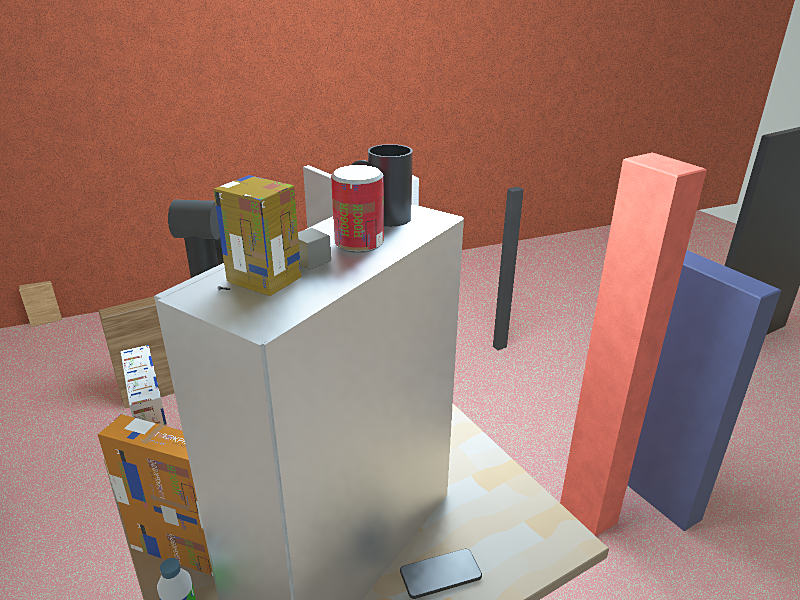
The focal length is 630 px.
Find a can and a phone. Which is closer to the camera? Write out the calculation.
Can: pixel (358, 208), depth: about 88.2 cm
Phone: pixel (440, 573), depth: about 116.9 cm
Compare the depths: 88.2 < 116.9
Closer to the camera: can
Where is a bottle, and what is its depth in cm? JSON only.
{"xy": [174, 582], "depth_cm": 102.5}
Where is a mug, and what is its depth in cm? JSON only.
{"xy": [393, 180], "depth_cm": 96.8}
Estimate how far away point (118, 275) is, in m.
3.656
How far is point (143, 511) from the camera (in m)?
1.146
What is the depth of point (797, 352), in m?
3.384
